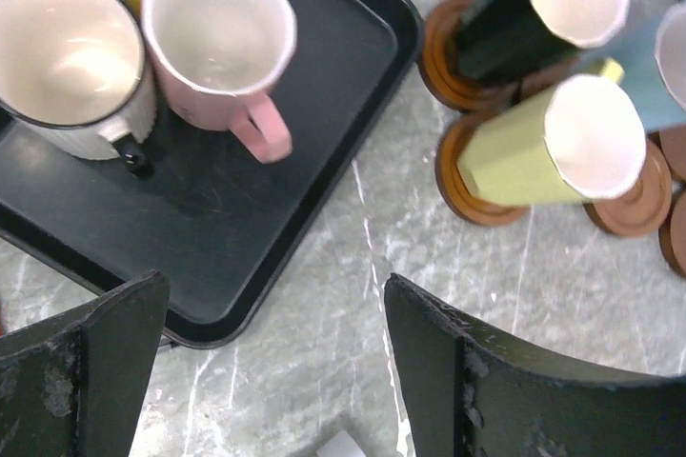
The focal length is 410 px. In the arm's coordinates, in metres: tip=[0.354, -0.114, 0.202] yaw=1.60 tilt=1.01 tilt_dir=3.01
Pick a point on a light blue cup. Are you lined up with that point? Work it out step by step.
Light blue cup: at (653, 49)
Going straight down, the gripper lands at: (226, 275)
Gap right in the image ≈ 0.287 m
Gap up in the image ≈ 0.165 m
Image right, in the arm's axes = (cos(yaw), sin(yaw)) = (cos(1.60), sin(1.60)) = (-0.029, 1.000)
Image up, in the arm's axes = (-sin(yaw), cos(yaw)) = (-1.000, -0.029)
Move = gap right × image right + gap up × image up = 0.287 × (-0.029, 1.000) + 0.165 × (-1.000, -0.029) = (-0.173, 0.282) m
Target = tip + move = (0.354, -0.114) + (-0.173, 0.282) = (0.181, 0.168) m
Length of the move = √((-0.173)² + 0.282²) = 0.331 m
Lined up (within 0.02 m)? 0.331 ≥ 0.02, so no
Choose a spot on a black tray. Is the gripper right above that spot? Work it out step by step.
Black tray: at (207, 223)
Going straight down, the gripper lands at: (226, 275)
Gap right in the image ≈ -0.016 m
Gap up in the image ≈ 0.041 m
Image right, in the arm's axes = (cos(yaw), sin(yaw)) = (cos(1.60), sin(1.60)) = (-0.029, 1.000)
Image up, in the arm's axes = (-sin(yaw), cos(yaw)) = (-1.000, -0.029)
Move = gap right × image right + gap up × image up = -0.016 × (-0.029, 1.000) + 0.041 × (-1.000, -0.029) = (-0.041, -0.017) m
Target = tip + move = (0.354, -0.114) + (-0.041, -0.017) = (0.313, -0.131) m
Length of the move = √((-0.041)² + (-0.017)²) = 0.044 m
Lined up (within 0.02 m)? 0.044 ≥ 0.02, so no
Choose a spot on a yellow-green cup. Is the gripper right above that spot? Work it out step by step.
Yellow-green cup: at (571, 156)
Going straight down, the gripper lands at: (226, 275)
Gap right in the image ≈ 0.237 m
Gap up in the image ≈ 0.089 m
Image right, in the arm's axes = (cos(yaw), sin(yaw)) = (cos(1.60), sin(1.60)) = (-0.029, 1.000)
Image up, in the arm's axes = (-sin(yaw), cos(yaw)) = (-1.000, -0.029)
Move = gap right × image right + gap up × image up = 0.237 × (-0.029, 1.000) + 0.089 × (-1.000, -0.029) = (-0.096, 0.234) m
Target = tip + move = (0.354, -0.114) + (-0.096, 0.234) = (0.258, 0.120) m
Length of the move = √((-0.096)² + 0.234²) = 0.253 m
Lined up (within 0.02 m)? 0.253 ≥ 0.02, so no
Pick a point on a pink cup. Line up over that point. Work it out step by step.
Pink cup: at (220, 42)
Going straight down, the gripper lands at: (226, 275)
Gap right in the image ≈ -0.016 m
Gap up in the image ≈ 0.149 m
Image right, in the arm's axes = (cos(yaw), sin(yaw)) = (cos(1.60), sin(1.60)) = (-0.029, 1.000)
Image up, in the arm's axes = (-sin(yaw), cos(yaw)) = (-1.000, -0.029)
Move = gap right × image right + gap up × image up = -0.016 × (-0.029, 1.000) + 0.149 × (-1.000, -0.029) = (-0.149, -0.020) m
Target = tip + move = (0.354, -0.114) + (-0.149, -0.020) = (0.205, -0.134) m
Length of the move = √((-0.149)² + (-0.020)²) = 0.150 m
Lined up already (within 0.02 m)? 0.150 ≥ 0.02, so no
